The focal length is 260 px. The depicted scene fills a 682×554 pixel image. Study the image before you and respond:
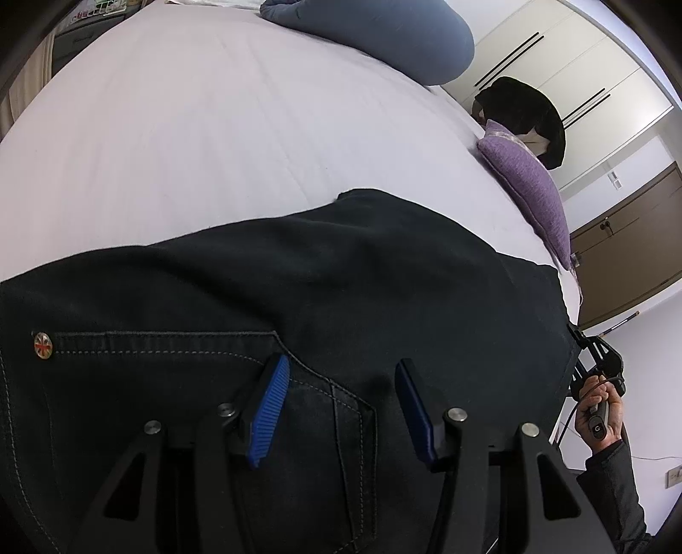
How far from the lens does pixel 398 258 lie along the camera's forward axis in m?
0.166

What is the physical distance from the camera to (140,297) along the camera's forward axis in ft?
0.303

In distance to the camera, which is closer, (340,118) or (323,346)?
(323,346)

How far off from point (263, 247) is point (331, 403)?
8.4cm

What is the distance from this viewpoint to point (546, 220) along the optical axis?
0.531m

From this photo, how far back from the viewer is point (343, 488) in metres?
0.099

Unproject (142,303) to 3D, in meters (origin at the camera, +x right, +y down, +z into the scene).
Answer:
(-0.088, 0.005, 0.092)

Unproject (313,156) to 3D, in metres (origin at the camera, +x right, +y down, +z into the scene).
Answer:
(-0.024, -0.122, 0.212)

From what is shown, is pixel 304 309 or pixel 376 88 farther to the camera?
pixel 376 88

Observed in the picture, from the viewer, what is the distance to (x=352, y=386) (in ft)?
0.408

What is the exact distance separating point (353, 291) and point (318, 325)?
3.0 centimetres

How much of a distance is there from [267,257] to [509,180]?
67.7 cm

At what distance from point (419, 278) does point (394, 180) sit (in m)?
0.142

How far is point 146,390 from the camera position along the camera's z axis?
8.1 centimetres

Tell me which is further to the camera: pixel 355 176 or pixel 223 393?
pixel 355 176

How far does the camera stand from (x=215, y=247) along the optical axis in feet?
0.379

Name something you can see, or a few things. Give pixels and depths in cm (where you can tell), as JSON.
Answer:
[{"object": "brown door", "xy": [630, 264]}, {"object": "purple pillow", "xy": [529, 187], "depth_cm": 51.0}, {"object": "blue pillow", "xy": [383, 38]}, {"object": "white bed sheet", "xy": [192, 127], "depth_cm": 16.0}]

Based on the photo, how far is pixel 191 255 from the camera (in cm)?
10.7
